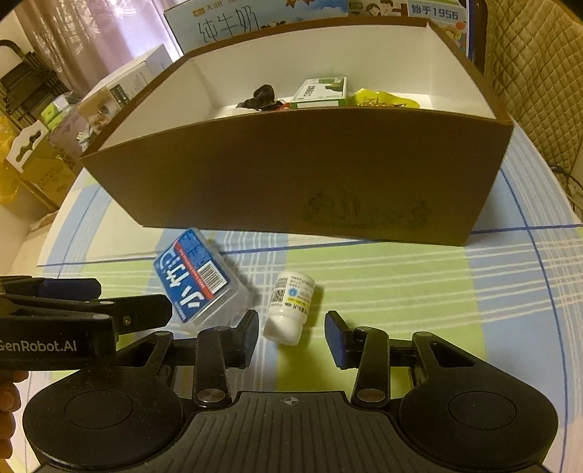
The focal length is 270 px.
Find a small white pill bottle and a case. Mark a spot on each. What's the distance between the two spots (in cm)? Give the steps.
Small white pill bottle: pixel (291, 305), depth ≈ 17.4 cm
Case: pixel (198, 280), depth ≈ 19.5 cm
Gap in the image plane ≈ 7.1 cm
Depth gap = 19.5 - 17.4 = 2.1 cm
Distance = √(gap in the image plane² + depth gap²) = √(7.1² + 2.1²) = 7.4 cm
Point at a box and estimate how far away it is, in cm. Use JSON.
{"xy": [291, 170], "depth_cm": 16.4}
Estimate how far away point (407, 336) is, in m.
0.167
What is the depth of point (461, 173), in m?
0.127
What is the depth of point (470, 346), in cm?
14.9
